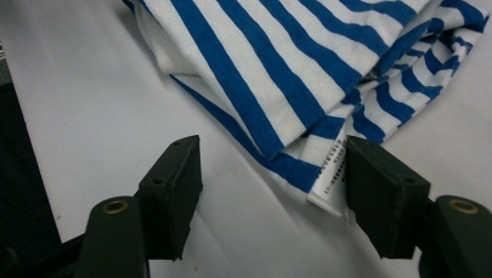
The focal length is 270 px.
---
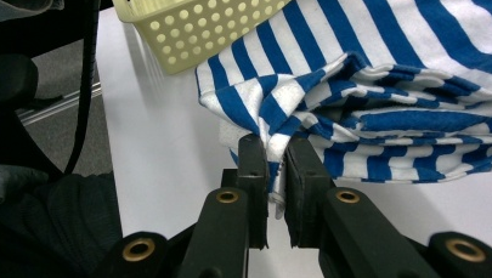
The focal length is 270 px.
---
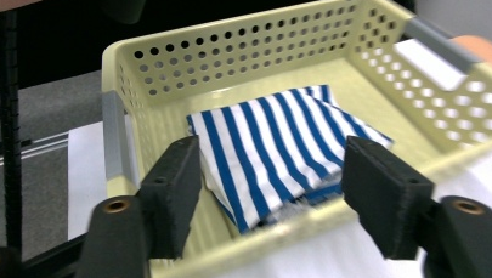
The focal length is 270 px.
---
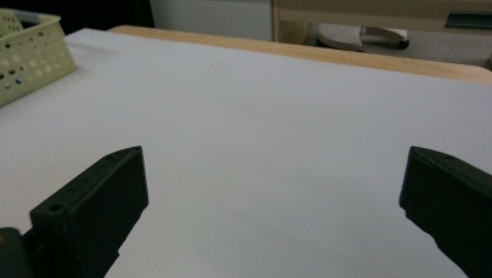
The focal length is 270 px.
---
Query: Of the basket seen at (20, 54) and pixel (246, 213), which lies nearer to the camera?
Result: Pixel (246, 213), it seems.
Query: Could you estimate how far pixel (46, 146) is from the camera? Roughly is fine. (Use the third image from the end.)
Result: Close to 1.16 m.
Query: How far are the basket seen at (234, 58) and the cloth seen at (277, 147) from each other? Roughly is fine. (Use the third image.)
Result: Roughly 0.12 m in a straight line.
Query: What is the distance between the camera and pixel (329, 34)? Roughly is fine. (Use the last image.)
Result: 1.74 m, roughly.
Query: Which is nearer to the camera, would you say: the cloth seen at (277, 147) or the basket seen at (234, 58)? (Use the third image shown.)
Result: The cloth is the nearer one.
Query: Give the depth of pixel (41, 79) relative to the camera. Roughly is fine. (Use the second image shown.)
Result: About 1.41 m from the camera.
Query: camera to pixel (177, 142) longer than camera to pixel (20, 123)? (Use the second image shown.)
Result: No.
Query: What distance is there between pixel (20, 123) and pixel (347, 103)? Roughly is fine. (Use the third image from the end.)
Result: roughly 0.44 m
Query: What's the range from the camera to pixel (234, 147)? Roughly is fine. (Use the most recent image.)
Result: Approximately 0.27 m.
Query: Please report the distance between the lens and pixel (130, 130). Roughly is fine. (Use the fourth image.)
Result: Around 0.31 m.
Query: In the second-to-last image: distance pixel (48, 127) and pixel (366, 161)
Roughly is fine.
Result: Looks like 1.44 m.
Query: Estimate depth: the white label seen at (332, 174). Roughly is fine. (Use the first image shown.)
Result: 0.08 m.
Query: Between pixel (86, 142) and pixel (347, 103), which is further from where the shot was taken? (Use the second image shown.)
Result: Farther: pixel (86, 142)
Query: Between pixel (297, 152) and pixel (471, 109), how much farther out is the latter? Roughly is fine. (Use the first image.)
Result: 0.02 m, approximately.
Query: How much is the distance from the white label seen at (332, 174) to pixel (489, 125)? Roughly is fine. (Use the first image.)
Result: approx 0.09 m
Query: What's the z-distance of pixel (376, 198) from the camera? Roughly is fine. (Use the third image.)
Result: It's about 0.08 m away.
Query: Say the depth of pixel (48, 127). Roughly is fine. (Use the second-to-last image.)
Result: The camera is 1.19 m from pixel (48, 127).
